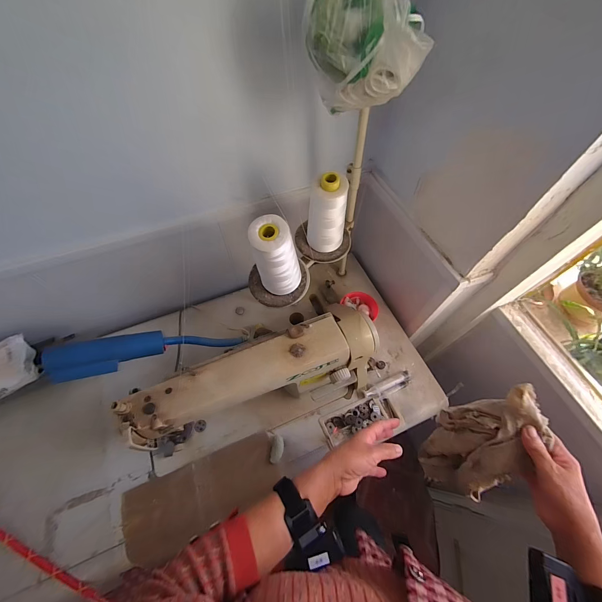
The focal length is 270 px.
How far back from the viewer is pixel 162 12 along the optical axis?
1.234ft

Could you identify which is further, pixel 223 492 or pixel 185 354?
pixel 185 354

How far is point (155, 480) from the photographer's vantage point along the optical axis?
23.43 inches

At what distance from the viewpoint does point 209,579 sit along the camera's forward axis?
27.1 cm

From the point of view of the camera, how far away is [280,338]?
0.521 m

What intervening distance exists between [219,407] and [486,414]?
0.438 meters

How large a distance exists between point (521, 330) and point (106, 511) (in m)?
0.955

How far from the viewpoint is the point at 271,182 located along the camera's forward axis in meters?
0.623

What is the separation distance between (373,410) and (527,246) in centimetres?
46.1

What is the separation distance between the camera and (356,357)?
54.9 centimetres

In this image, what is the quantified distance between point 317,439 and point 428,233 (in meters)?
0.524

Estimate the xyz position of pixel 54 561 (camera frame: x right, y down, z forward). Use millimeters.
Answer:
(-474, 500, 524)

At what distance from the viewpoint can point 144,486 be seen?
589 mm

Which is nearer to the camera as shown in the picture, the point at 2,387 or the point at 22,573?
the point at 22,573

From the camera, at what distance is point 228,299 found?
0.808 meters

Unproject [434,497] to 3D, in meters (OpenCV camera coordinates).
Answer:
(0.562, 0.825, 1.146)

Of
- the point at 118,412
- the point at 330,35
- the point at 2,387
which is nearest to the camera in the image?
the point at 330,35

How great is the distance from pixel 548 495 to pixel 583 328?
5.924 ft

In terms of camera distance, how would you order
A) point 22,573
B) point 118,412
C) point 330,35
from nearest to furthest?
point 330,35 → point 118,412 → point 22,573

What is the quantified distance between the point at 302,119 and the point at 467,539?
1326 mm

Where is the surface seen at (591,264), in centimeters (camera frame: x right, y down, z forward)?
(144.1, -17.9, 135.1)

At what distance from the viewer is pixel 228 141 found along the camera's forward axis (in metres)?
0.536
